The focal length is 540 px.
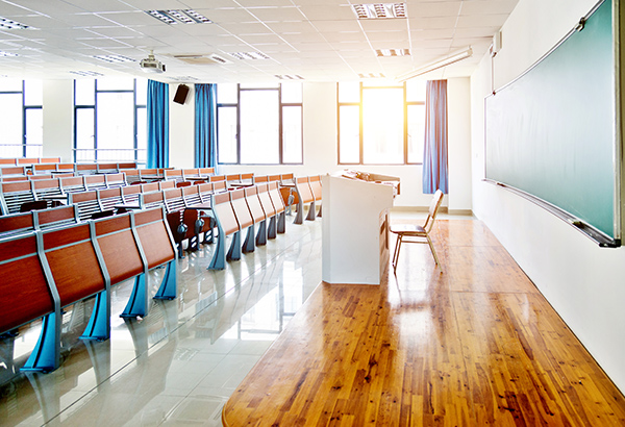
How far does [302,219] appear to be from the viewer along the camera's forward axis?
32.8ft

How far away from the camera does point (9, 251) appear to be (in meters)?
2.88

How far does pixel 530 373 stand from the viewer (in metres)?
3.00

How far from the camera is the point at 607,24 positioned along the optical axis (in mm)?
2506

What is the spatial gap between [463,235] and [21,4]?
6804 mm

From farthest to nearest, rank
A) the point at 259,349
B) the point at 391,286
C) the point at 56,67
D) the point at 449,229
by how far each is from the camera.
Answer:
the point at 56,67 > the point at 449,229 > the point at 391,286 > the point at 259,349

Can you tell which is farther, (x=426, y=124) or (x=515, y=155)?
(x=426, y=124)

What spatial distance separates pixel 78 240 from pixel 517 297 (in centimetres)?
355

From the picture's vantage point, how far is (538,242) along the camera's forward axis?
4871 millimetres

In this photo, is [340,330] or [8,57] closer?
[340,330]

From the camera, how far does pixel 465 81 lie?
11.8 metres

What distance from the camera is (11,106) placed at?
1495 cm

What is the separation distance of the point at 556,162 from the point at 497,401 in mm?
1809

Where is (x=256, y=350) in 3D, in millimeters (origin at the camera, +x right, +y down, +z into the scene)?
(-358, 881, 3455)

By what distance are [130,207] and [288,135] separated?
7772mm

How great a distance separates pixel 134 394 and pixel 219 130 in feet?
37.6

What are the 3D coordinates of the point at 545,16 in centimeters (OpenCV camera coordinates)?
(194, -165, 448)

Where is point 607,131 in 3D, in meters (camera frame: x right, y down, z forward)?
(1.41, -0.39, 2.56)

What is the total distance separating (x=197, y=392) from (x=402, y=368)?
1159 millimetres

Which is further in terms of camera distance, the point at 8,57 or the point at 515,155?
the point at 8,57

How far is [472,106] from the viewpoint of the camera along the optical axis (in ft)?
37.6

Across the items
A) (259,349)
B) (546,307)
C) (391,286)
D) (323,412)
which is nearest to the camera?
(323,412)

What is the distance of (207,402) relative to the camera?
2.71 metres
